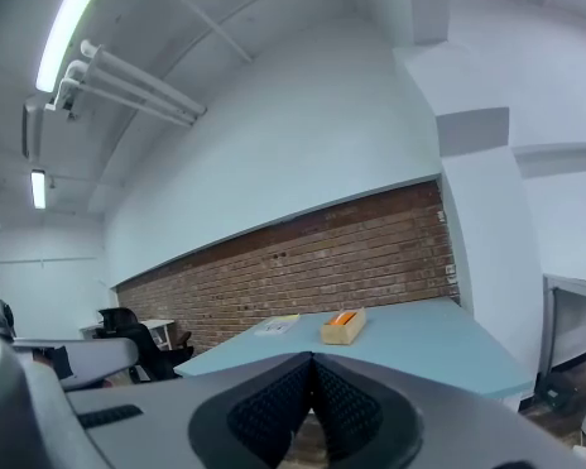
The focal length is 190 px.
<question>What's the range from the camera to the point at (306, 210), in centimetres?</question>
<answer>That's 118.7 cm.</answer>
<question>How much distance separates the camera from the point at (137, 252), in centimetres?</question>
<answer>Approximately 233.4 cm.</answer>
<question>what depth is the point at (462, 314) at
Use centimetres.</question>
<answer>Looks like 56.6 cm.</answer>
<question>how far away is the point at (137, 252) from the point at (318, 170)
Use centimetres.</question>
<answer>Roughly 270.0 cm.</answer>
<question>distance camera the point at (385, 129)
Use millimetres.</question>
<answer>Maybe 977 mm.</answer>
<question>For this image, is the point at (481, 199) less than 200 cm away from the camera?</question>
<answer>Yes.</answer>
